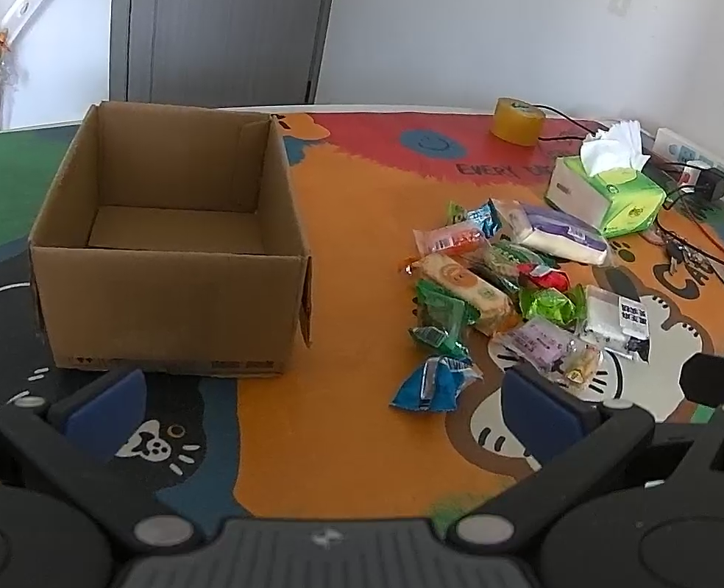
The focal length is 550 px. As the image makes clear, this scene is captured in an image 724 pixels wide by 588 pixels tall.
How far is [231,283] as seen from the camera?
29.1 cm

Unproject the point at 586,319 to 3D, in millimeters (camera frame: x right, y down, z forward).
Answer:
(194, 24, 447)

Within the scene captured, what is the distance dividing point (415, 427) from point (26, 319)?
28.0cm

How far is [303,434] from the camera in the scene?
329mm

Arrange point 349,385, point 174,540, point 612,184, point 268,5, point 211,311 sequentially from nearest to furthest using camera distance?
1. point 174,540
2. point 211,311
3. point 349,385
4. point 612,184
5. point 268,5

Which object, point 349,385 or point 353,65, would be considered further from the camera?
point 353,65

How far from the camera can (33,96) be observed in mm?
1676

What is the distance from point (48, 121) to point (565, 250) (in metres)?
1.958

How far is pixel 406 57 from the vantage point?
166.6 centimetres

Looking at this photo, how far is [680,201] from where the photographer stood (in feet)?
2.557

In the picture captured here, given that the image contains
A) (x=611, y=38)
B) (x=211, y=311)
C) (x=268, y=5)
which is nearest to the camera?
(x=211, y=311)

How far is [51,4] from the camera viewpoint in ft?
4.906

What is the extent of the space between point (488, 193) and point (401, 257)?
202mm

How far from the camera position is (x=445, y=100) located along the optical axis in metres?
1.546

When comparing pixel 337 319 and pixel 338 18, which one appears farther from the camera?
pixel 338 18

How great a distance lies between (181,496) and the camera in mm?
277

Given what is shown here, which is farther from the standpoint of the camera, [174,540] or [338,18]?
[338,18]

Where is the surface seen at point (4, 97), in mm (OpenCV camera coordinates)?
(-1314, -700, 1615)

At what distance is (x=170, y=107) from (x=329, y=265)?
19.0 centimetres

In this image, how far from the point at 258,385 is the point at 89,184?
21.5 centimetres

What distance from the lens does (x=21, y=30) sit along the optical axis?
149.8 centimetres

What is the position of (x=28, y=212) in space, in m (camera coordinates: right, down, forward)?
(-0.305, -0.069, 0.432)

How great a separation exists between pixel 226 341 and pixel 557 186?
47.3 cm
